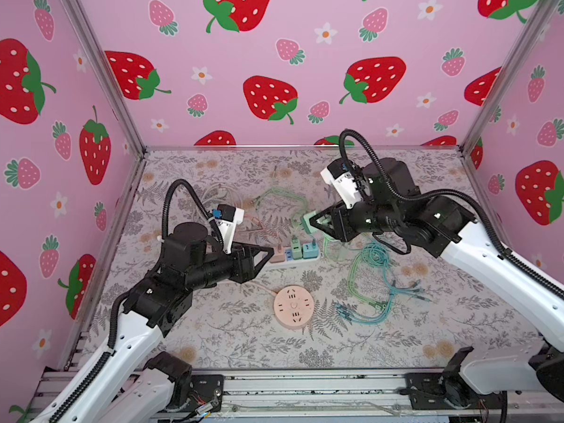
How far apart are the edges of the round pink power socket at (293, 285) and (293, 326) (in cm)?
9.6
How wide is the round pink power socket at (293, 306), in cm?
10.1
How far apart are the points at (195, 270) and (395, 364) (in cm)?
53.9
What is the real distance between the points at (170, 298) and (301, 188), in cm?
65.7
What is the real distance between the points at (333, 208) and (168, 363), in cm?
44.3
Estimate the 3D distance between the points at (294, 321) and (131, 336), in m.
0.436
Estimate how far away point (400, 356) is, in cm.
80.8
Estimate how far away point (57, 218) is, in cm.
83.1
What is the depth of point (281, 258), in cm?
91.7
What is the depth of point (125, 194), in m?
1.174
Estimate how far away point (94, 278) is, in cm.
98.2
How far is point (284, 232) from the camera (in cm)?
102.2
